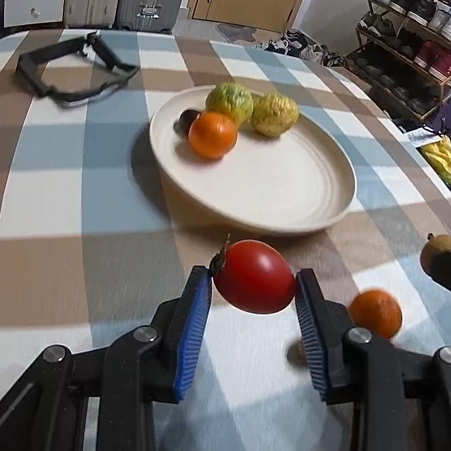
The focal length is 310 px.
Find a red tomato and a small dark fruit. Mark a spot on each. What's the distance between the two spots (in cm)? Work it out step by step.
Red tomato: at (255, 276), depth ≈ 11.6 cm
Small dark fruit: at (188, 120), depth ≈ 34.2 cm
Offset in the image plane ≈ 13.9 cm
Depth offset = 34.2 - 11.6 = 22.6 cm
Total distance = √(offset in the image plane² + depth offset²) = √(13.9² + 22.6²) = 26.5 cm
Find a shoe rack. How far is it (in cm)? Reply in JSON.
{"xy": [427, 31], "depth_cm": 156.3}
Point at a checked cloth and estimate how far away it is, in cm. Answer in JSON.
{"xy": [35, 182], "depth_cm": 24.0}
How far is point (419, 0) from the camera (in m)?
1.44
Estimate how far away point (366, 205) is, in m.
0.38
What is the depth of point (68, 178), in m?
0.26
